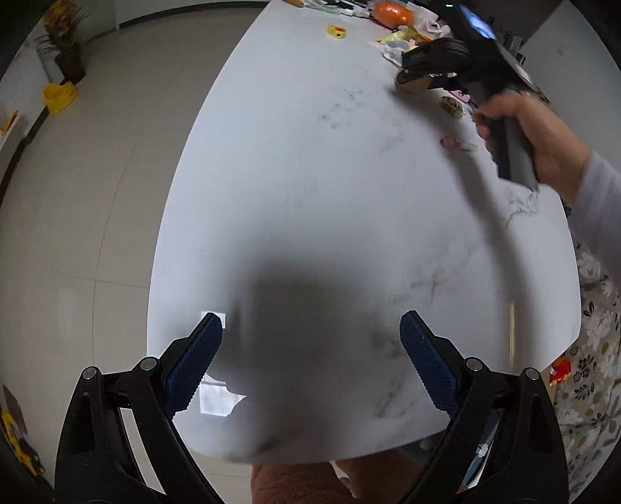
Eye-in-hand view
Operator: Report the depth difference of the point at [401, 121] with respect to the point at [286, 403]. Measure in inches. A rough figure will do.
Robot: 4
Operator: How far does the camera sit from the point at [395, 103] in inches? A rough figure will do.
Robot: 9
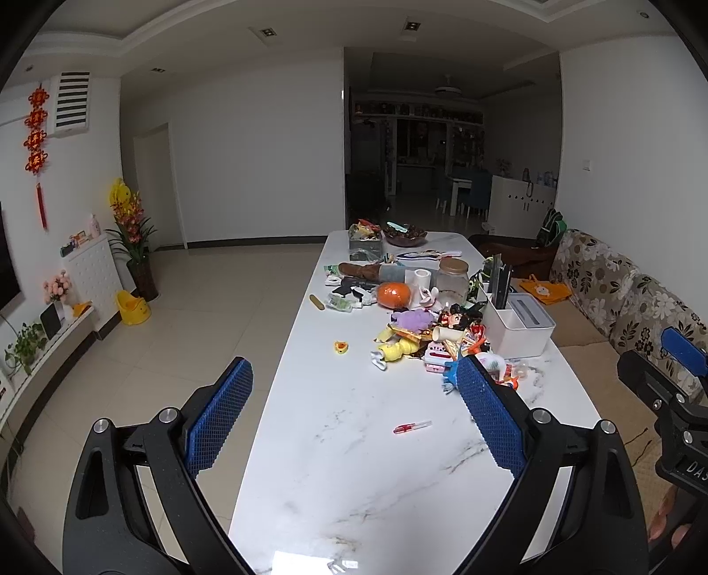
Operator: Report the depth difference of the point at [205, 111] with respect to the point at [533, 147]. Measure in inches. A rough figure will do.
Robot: -31
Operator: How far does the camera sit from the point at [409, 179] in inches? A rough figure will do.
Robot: 242
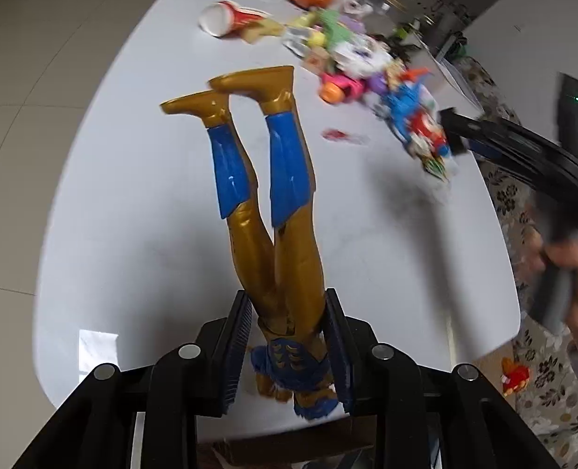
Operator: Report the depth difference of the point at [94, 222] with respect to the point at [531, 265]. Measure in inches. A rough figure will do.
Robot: -35
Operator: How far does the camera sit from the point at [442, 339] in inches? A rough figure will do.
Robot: 12
